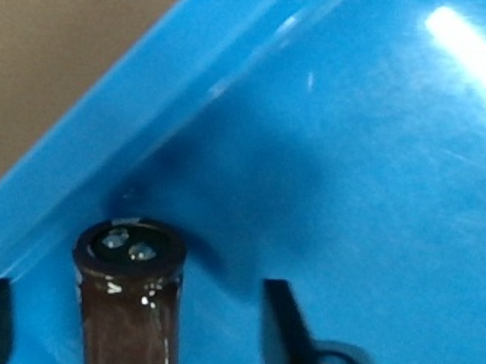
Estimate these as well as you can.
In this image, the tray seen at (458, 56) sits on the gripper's right.
